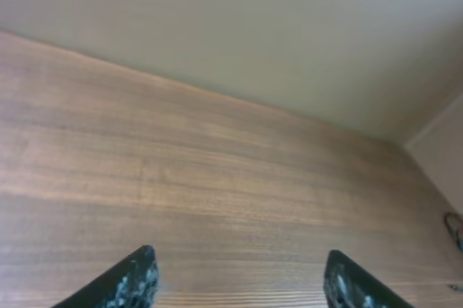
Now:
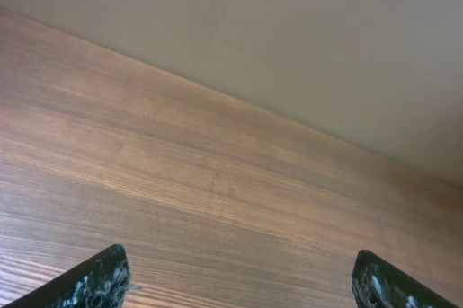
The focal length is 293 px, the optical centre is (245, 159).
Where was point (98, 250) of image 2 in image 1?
[10, 266]
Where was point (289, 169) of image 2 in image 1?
[222, 145]
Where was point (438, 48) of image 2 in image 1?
[353, 12]
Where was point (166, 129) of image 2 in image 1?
[82, 119]
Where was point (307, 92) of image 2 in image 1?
[234, 64]
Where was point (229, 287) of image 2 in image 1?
[168, 275]
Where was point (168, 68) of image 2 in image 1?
[77, 49]
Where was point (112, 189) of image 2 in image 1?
[21, 195]
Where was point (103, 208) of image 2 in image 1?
[12, 218]
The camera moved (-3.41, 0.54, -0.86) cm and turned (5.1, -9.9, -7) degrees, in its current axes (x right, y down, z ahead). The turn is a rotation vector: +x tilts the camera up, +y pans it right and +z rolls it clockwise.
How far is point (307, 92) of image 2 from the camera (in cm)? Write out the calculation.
In image 1: (234, 64)
Lens distortion: small
With the camera's turn undone = (234, 64) rotated by (-5.1, 9.9, 7) degrees = (294, 94)
Parallax in x = 294 - 307 = -13 px
Pixels from centre = 294 - 245 = 49 px
Depth = (focal length * move right - pixels from centre * move ahead) / parallax = (293 * (-3.41) - 49 * (-0.86)) / (-13) = (-999.13 - (-42.14)) / (-13) = -956.99 / (-13) = 73.6 cm
